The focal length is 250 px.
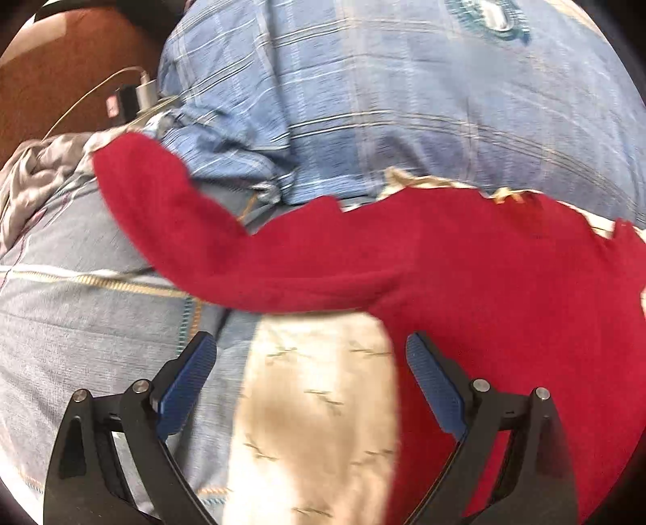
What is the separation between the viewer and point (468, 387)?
0.210ft

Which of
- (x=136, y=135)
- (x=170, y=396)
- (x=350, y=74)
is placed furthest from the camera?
(x=350, y=74)

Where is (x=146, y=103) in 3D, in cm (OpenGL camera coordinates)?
(-29.5, 28.7, -30.1)

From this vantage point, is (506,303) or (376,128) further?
(376,128)

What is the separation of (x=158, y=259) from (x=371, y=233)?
186mm

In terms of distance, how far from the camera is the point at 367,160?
305 mm

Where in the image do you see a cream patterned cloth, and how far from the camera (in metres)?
[315,404], 0.139 metres

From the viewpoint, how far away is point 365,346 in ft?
0.527

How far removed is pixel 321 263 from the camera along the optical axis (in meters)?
0.190

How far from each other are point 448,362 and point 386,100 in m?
0.306

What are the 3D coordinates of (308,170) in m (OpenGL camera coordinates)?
(-0.005, 0.134, -0.335)

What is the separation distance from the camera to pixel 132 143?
0.211 meters

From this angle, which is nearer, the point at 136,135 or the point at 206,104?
the point at 136,135

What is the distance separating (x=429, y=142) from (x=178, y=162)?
307mm

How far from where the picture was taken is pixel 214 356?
0.102 m

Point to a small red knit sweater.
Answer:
(464, 259)

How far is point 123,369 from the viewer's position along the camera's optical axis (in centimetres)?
12.9

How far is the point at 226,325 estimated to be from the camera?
20.9 centimetres

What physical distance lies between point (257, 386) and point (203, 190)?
0.212 metres
